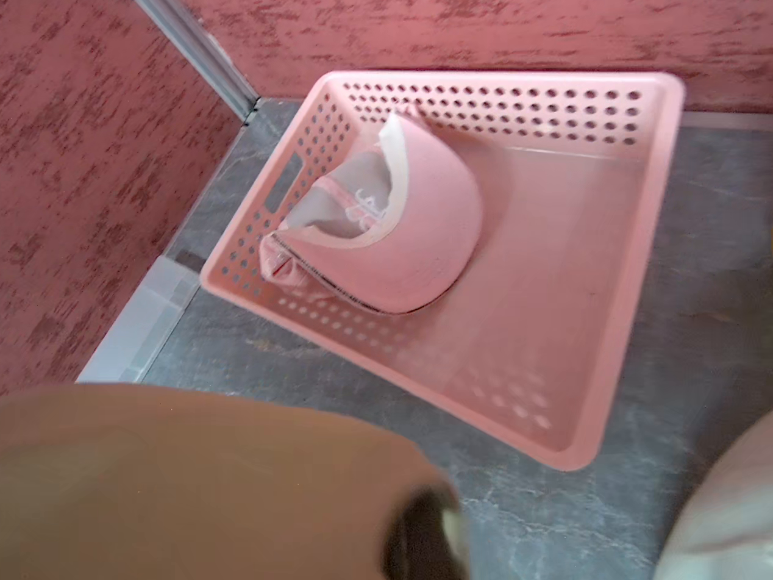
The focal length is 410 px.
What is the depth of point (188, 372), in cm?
44.7
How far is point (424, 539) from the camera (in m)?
0.068
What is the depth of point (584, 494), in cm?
26.2
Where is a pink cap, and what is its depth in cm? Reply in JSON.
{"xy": [392, 268], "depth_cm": 37.4}
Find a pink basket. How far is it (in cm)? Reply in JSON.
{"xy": [510, 352], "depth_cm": 31.9}
